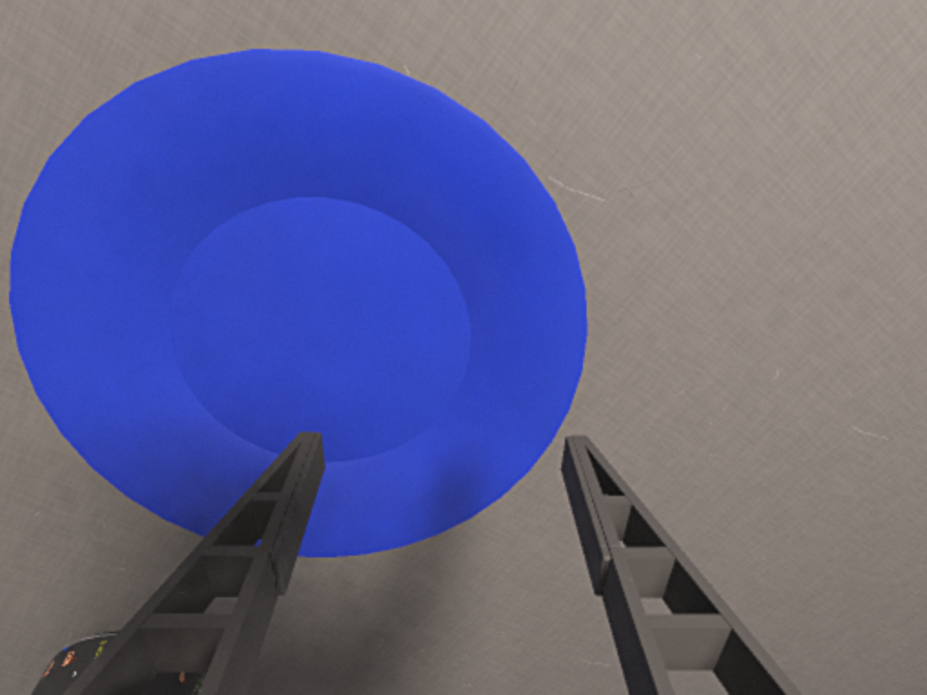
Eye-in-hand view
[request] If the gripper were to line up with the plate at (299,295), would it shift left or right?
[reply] Left
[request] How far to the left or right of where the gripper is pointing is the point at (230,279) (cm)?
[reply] Left 7cm
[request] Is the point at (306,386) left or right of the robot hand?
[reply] Left
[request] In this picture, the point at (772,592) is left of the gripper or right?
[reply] Right
